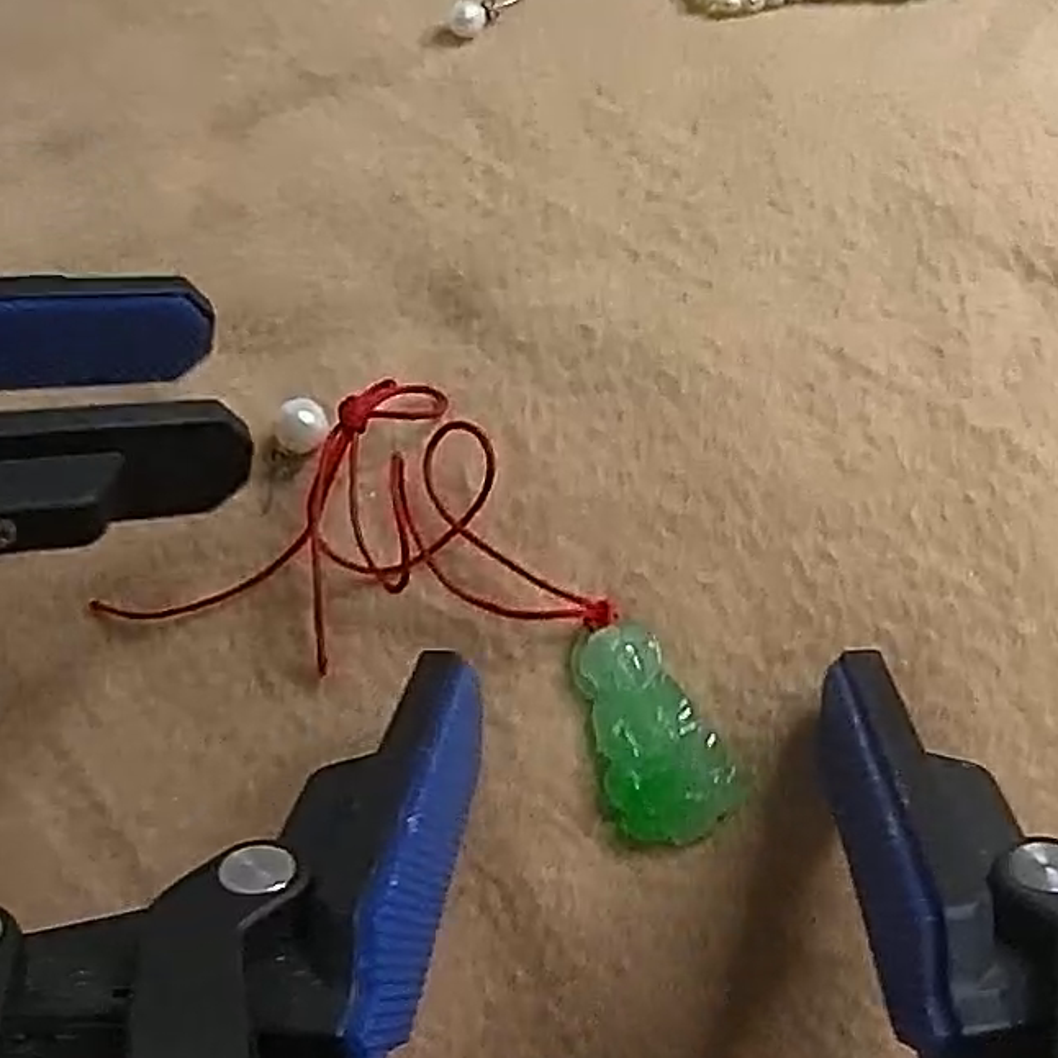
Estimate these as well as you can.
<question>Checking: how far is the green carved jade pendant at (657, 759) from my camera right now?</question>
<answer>12 cm</answer>
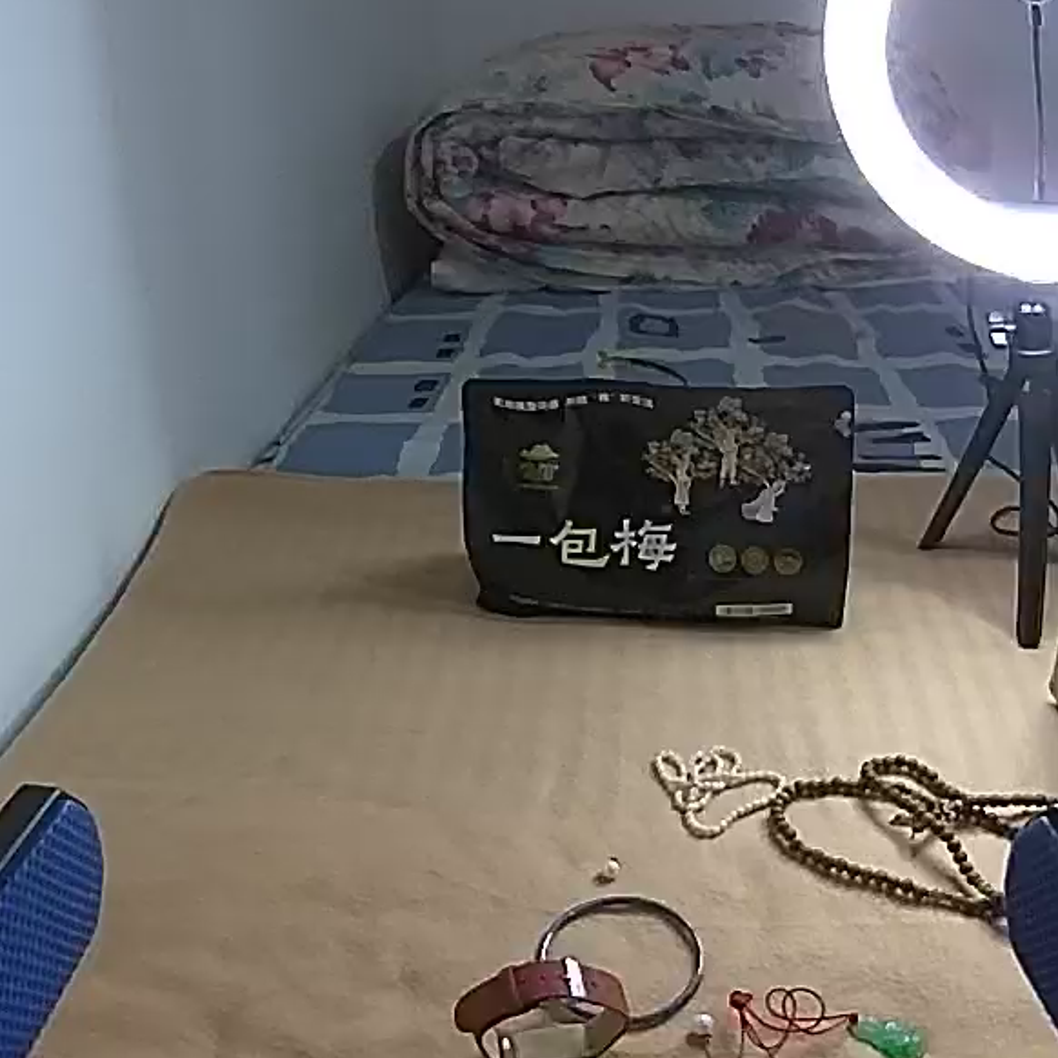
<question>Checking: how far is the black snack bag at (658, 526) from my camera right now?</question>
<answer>67 cm</answer>
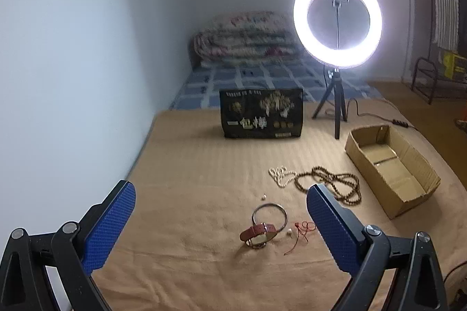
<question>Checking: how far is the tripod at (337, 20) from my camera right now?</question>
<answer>45 cm</answer>
